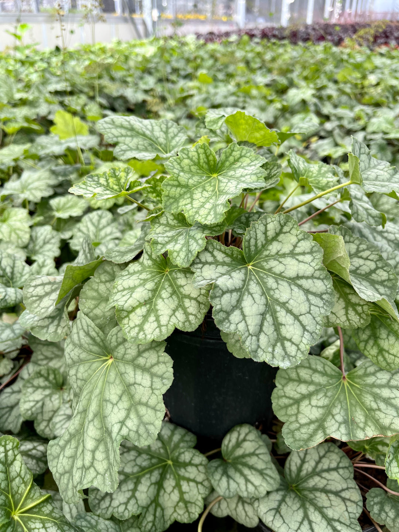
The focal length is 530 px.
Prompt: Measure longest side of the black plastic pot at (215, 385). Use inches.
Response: Maybe 7.1 in.

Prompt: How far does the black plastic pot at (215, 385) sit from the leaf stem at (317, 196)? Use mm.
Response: roughly 282 mm

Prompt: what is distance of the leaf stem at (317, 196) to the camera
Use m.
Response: 0.666 m or so.

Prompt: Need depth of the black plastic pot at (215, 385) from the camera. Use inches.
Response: The depth is 28.2 in.

